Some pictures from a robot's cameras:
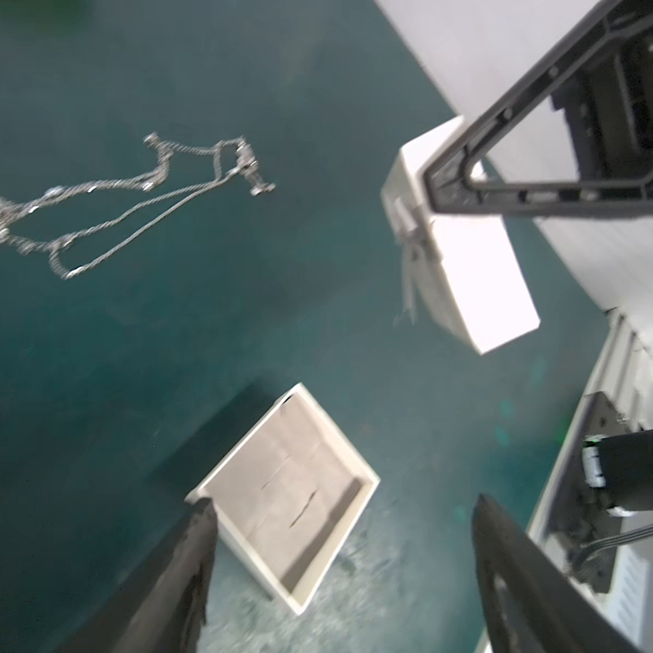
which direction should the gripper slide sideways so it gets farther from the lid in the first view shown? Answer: Left.
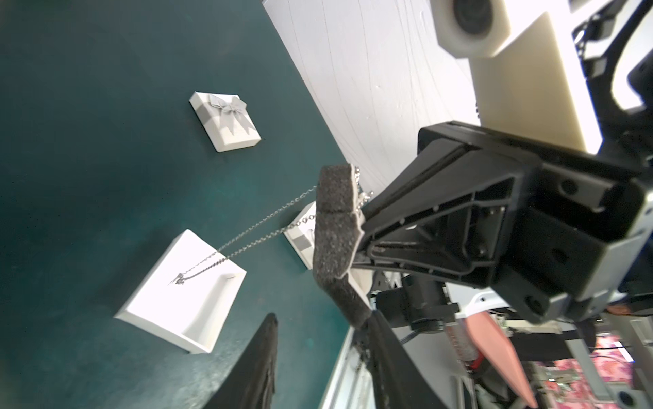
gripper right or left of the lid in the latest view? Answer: Right.
